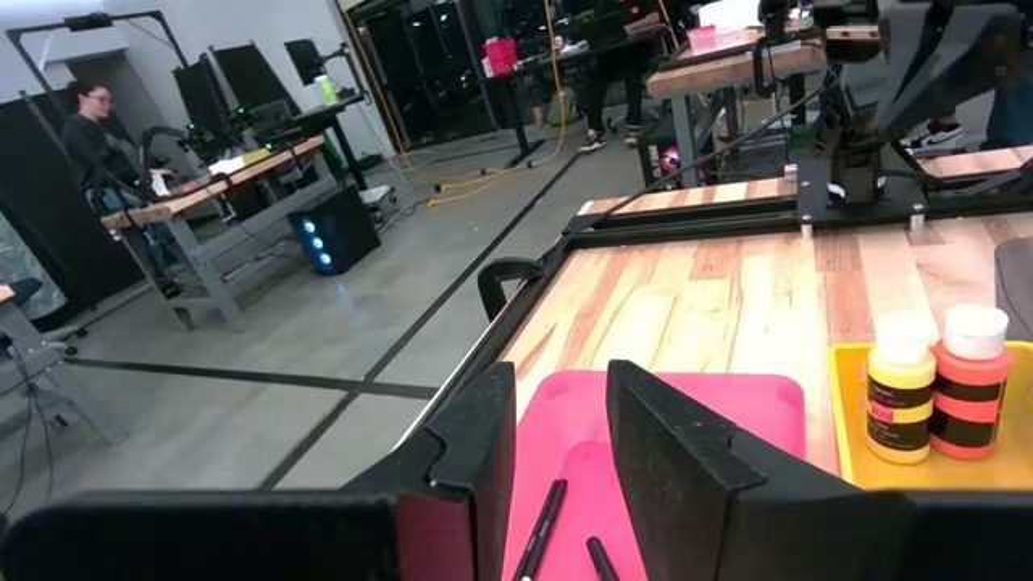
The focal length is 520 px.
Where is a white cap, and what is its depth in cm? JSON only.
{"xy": [974, 321], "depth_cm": 28.9}
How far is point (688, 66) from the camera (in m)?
1.788
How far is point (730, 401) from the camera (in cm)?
36.8
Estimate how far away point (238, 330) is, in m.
3.306
